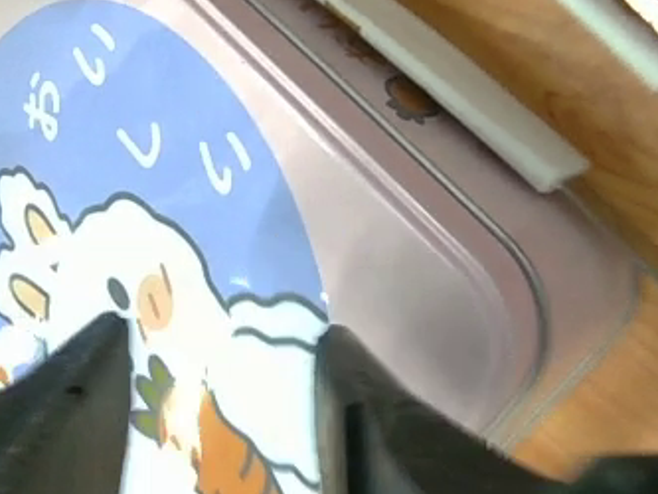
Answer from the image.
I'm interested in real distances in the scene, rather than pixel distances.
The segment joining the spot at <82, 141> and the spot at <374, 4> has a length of 3.2in.
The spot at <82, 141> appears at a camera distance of 8.4in.
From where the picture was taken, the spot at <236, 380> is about 7.5in away.
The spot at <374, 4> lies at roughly 7.6in from the camera.
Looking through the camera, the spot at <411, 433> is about 3.6in away.
